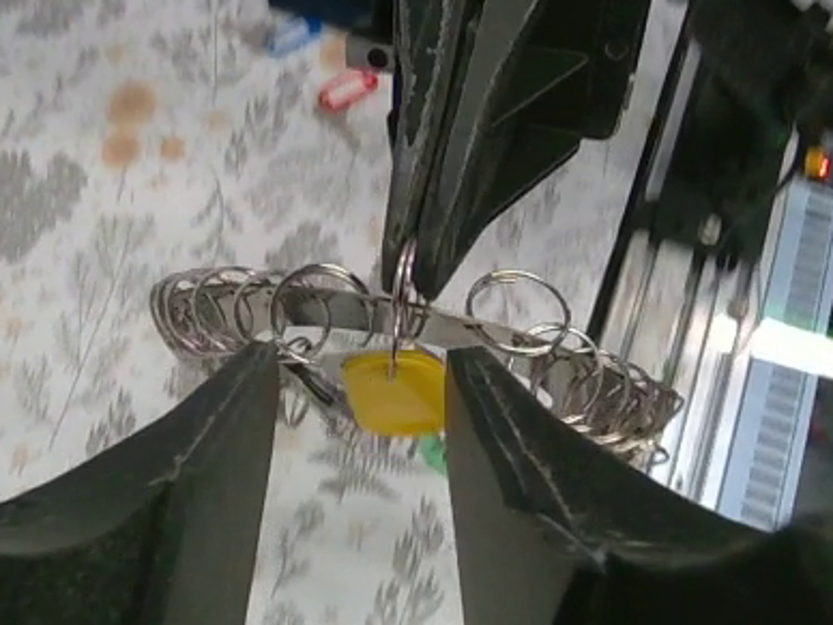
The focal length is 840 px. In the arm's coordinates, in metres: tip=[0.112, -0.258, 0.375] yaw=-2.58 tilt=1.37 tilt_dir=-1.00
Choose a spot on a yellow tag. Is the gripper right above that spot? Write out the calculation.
Yellow tag: pixel (393, 407)
Spot straight below the gripper: (365, 418)
Gap right in the image: about 0.007 m
Gap up in the image: about 0.003 m
Image right, in the arm's axes = (cos(yaw), sin(yaw)) = (cos(-2.58), sin(-2.58)) = (-0.846, -0.533)
Image up, in the arm's axes = (-sin(yaw), cos(yaw)) = (0.533, -0.846)
Move = gap right * image right + gap up * image up = 0.007 * (-0.846, -0.533) + 0.003 * (0.533, -0.846) = (-0.004, -0.006) m
Goal = tip + move = (0.112, -0.258) + (-0.004, -0.006) = (0.108, -0.264) m
Length of the move = sqrt((-0.004)^2 + (-0.006)^2) = 0.007 m
Lined up (within 0.02 m)? 0.007 < 0.02, so yes
